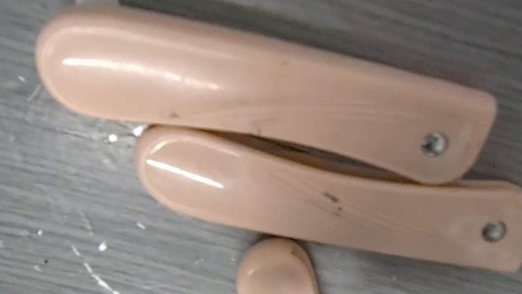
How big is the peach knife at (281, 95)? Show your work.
True span ≈ 9.5 cm
Edge pixels: (36, 46), (486, 137)
Span in the image = √((486 - 36)² + (137 - 46)²) = 459 px
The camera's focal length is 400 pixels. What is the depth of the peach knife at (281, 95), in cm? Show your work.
Depth = focal length · true span / span in the image = 400 · 9.5 / 459 = 8.3 cm
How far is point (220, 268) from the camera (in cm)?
11.7
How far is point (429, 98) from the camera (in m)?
0.083
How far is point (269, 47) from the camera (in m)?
0.081
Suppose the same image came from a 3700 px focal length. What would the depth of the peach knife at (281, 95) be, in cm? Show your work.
Depth = focal length · true span / span in the image = 3700 · 9.5 / 459 = 76.6 cm
